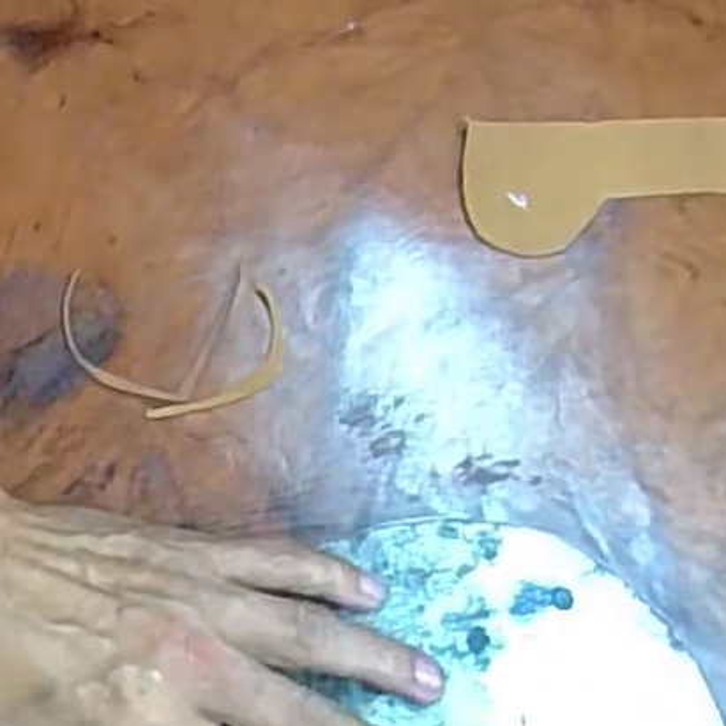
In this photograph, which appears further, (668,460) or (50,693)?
(668,460)

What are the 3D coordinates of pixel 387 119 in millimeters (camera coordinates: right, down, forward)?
(10, -99, 419)

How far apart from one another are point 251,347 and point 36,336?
81 millimetres

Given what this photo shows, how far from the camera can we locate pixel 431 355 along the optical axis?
389 millimetres

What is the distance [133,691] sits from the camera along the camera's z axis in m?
0.30

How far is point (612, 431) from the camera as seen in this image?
0.38 meters

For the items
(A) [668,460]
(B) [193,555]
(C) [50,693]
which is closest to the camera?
(C) [50,693]

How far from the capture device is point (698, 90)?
42.1 centimetres

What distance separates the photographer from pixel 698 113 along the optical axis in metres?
0.42

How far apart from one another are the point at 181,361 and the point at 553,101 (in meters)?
0.18

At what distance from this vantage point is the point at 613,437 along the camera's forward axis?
0.38 metres

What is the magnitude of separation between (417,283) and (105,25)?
0.17 m

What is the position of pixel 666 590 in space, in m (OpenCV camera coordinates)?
(0.099, 0.074, 0.370)

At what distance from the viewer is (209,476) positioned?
1.217ft

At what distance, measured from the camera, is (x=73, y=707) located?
0.990 ft

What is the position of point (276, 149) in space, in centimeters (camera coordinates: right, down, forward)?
(-3.5, -8.6, 41.2)

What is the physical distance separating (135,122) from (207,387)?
0.12 metres

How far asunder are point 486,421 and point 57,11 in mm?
248

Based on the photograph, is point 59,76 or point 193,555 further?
point 59,76

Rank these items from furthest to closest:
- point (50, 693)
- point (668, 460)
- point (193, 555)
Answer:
point (668, 460) > point (193, 555) > point (50, 693)

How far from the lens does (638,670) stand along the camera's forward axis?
36.3cm

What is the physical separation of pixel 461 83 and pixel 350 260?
0.09 m

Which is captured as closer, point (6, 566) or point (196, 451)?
point (6, 566)
